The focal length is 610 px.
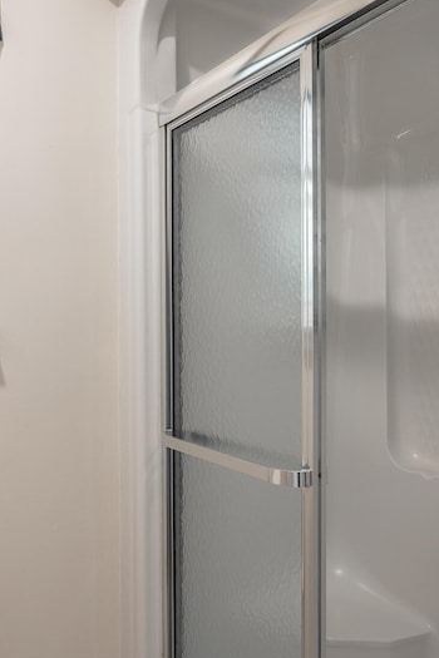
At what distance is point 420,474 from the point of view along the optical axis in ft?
5.65

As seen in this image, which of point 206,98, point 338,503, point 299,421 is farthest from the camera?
point 338,503

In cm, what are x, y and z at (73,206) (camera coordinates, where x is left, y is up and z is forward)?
(37, 31, 154)

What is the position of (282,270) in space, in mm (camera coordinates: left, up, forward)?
(-116, 110, 1153)

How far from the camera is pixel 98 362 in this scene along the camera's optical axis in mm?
1588

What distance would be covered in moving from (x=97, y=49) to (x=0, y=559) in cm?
131

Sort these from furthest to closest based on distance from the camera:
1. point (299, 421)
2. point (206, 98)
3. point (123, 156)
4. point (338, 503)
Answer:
1. point (338, 503)
2. point (123, 156)
3. point (206, 98)
4. point (299, 421)

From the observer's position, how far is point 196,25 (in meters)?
1.64

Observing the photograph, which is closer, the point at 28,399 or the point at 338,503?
the point at 28,399

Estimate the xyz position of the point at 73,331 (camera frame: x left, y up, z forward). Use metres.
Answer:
(0.38, -0.01, 1.54)

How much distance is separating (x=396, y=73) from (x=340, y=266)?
22.2 inches

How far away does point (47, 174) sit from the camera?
1497 mm

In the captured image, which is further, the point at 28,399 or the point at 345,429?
the point at 345,429

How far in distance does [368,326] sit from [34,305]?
3.25 feet

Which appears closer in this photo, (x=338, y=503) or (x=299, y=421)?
(x=299, y=421)

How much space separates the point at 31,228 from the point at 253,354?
0.65 metres

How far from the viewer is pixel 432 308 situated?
174 cm

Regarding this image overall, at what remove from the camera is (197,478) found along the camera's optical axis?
142 centimetres

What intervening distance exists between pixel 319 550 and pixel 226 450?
31 cm

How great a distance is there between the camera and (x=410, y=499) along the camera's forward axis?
175 centimetres

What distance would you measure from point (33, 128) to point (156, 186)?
333 millimetres

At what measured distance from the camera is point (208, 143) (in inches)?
54.0

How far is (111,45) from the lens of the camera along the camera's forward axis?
1.59 meters
